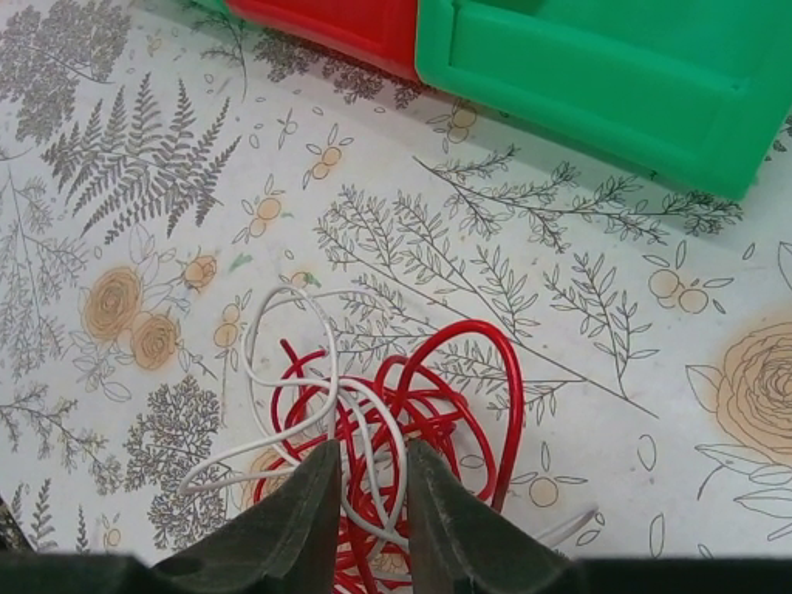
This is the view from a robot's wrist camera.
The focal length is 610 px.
Q: Tool tip moves 0.4 metres along its heading. Still short of the red bin at 372,31 afterwards?
A: No.
Q: For this frame, decide whether the end effector is aligned with the red bin at 372,31 to within 0.05 metres.
A: Yes.
